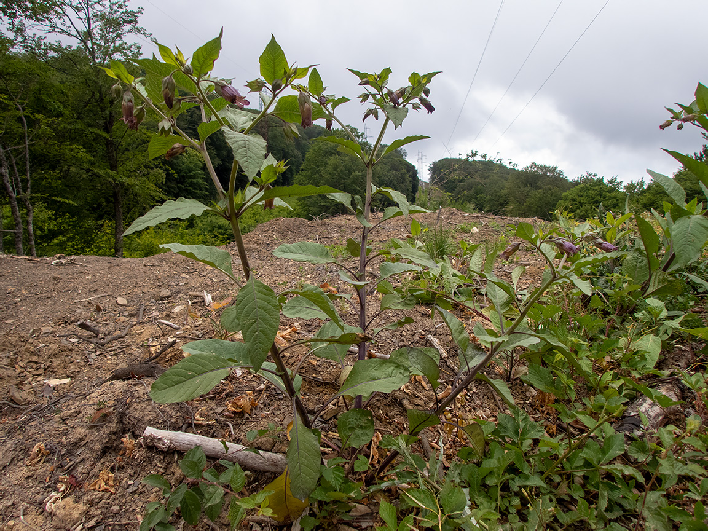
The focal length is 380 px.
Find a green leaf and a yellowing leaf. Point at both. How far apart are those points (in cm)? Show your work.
Green leaf: at (257, 318), depth ≈ 50.4 cm
Yellowing leaf: at (284, 499), depth ≈ 61.2 cm
Difference across the image ≈ 30.4 cm
Depth difference = 61.2 - 50.4 = 10.8 cm
Total distance = √(difference across the image² + depth difference²) = √(30.4² + 10.8²) = 32.3 cm
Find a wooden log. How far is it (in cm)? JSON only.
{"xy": [214, 448], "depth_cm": 72.0}
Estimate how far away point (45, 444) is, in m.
0.77
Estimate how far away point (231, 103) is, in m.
0.61
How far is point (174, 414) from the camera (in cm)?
81.0
